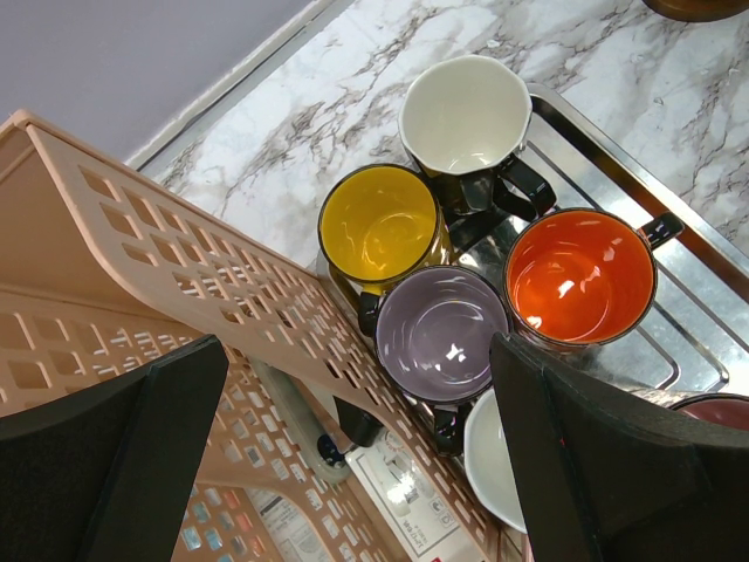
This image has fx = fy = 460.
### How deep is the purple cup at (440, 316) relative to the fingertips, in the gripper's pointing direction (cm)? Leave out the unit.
14

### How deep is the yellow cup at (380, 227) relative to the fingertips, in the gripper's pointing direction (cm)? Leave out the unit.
21

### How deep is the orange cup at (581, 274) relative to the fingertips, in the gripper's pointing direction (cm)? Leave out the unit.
15

